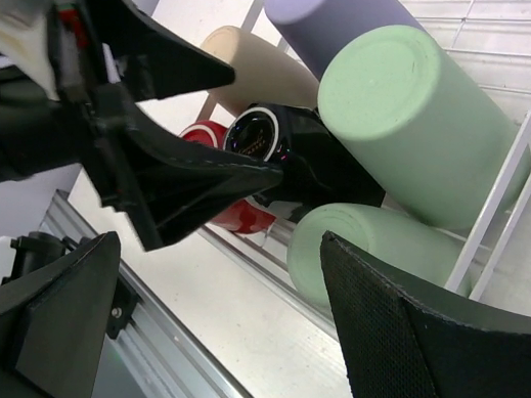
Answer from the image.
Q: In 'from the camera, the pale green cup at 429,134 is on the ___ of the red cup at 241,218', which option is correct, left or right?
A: right
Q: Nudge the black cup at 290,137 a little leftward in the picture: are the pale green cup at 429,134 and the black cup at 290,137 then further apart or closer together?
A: further apart
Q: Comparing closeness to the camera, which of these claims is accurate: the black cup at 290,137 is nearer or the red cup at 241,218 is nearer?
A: the black cup is nearer
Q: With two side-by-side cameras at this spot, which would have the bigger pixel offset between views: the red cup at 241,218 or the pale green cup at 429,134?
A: the pale green cup
